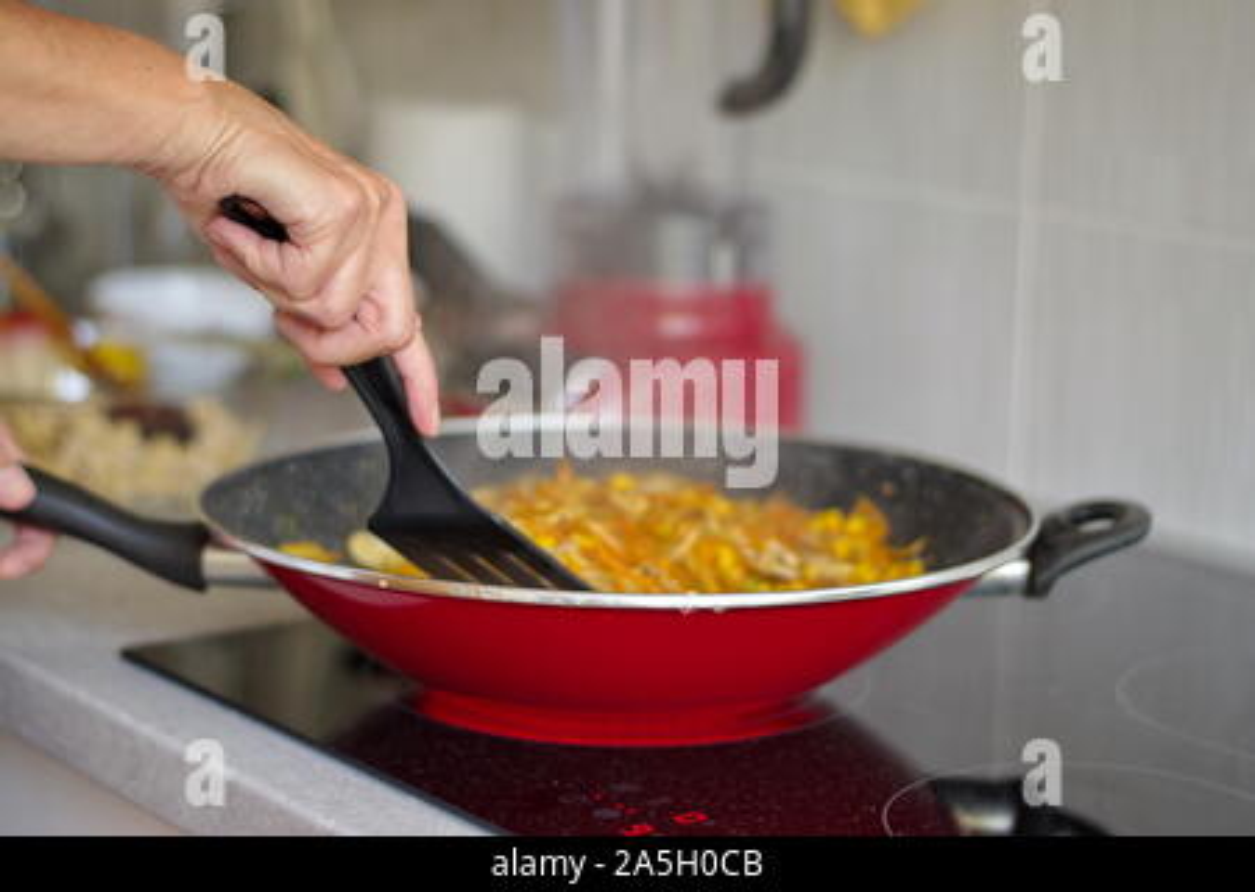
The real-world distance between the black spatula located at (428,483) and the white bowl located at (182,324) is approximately 33.3in.
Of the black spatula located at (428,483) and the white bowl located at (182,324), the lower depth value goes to the black spatula.
